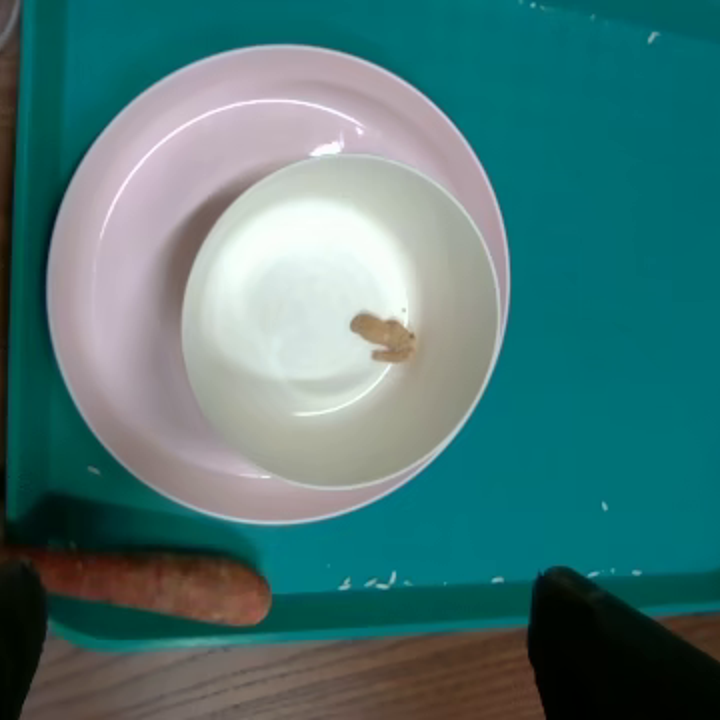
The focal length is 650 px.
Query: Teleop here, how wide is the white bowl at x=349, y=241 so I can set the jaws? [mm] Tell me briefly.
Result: It measures about 122 millimetres.
